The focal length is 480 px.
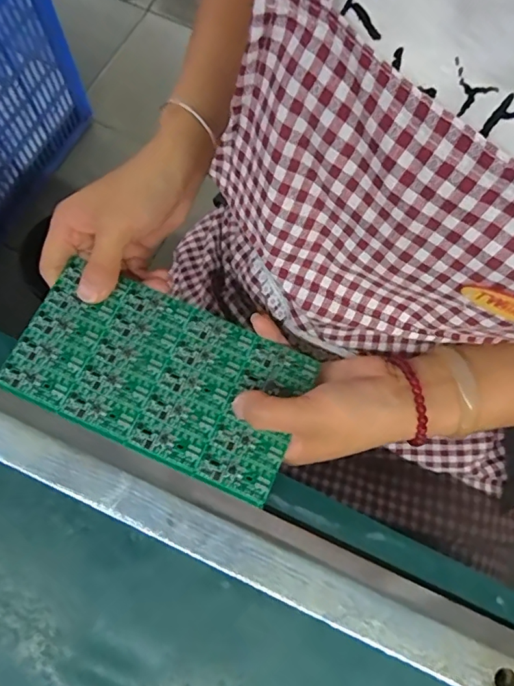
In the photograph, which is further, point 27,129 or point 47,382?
point 27,129

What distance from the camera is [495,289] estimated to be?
21.8 cm

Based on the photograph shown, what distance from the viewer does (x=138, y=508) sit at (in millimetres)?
290

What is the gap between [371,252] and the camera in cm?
24.4

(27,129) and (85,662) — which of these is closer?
(85,662)

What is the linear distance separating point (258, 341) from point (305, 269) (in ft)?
0.230

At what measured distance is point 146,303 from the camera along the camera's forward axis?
1.093 ft

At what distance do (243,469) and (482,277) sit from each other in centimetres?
17.9

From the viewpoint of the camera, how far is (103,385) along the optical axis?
314 mm

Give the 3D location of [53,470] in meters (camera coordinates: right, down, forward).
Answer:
(-0.125, 0.078, 0.295)

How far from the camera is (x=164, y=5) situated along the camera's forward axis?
1.344m

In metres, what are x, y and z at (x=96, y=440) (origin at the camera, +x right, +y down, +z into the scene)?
(-0.102, 0.062, 0.303)

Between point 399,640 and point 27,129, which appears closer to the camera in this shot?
point 399,640

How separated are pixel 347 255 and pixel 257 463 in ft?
0.465

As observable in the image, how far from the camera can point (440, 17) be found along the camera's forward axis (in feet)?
0.568

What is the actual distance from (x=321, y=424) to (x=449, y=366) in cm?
9.2

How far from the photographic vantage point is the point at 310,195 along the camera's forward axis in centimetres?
24.4

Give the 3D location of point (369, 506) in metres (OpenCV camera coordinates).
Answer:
(0.100, 0.146, 0.426)

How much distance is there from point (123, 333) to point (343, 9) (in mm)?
225

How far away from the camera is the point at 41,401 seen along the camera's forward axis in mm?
309

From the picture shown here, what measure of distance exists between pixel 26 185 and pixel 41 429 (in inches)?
37.99

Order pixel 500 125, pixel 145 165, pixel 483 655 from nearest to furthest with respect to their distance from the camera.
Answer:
1. pixel 500 125
2. pixel 483 655
3. pixel 145 165

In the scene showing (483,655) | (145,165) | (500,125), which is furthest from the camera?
(145,165)
